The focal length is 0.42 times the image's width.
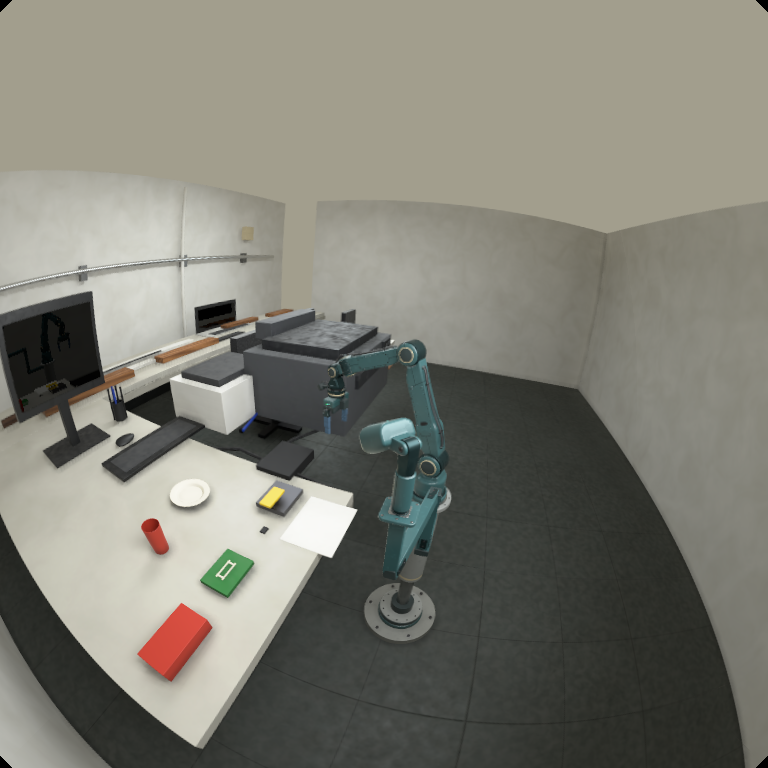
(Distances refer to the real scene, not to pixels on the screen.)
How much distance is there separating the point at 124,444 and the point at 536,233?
5697 millimetres

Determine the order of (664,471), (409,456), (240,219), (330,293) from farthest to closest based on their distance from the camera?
(330,293), (240,219), (664,471), (409,456)

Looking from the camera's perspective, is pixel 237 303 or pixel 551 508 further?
pixel 237 303

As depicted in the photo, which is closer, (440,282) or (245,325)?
(245,325)

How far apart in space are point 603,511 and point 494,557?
1220mm

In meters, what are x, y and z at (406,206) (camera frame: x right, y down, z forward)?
(0.380, -2.998, 4.873)

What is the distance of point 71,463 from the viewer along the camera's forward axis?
107.0cm

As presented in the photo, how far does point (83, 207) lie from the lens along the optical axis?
6.150ft

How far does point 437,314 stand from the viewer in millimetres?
5379

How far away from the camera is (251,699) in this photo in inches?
33.66

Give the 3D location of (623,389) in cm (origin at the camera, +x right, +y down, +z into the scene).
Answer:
(308.8, 7.1, 336.1)

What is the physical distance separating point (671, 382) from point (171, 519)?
3.937 meters

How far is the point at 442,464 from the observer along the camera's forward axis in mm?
998

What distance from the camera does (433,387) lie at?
459.4 centimetres

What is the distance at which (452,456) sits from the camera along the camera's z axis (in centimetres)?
296.0

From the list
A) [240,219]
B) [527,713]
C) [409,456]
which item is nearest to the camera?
[409,456]

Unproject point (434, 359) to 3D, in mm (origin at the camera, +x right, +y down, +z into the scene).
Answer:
(896, -435, 5662)

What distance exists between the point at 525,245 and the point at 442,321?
1.942 metres

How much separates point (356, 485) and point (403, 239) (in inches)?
165.96

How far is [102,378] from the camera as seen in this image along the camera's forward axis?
134.2 cm

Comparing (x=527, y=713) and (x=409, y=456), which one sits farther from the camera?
(x=527, y=713)

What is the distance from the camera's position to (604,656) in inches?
39.91

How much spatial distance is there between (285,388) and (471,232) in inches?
173.85
